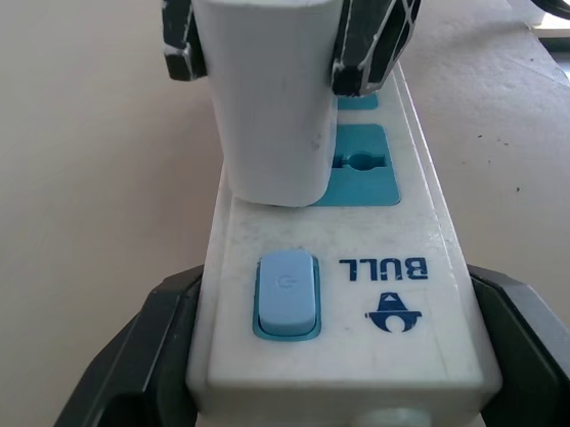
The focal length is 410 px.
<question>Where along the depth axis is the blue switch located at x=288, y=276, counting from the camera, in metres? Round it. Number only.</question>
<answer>0.08</answer>
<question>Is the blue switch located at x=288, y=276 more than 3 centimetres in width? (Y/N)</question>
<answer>N</answer>
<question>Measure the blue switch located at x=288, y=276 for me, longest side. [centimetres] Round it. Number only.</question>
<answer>2</answer>
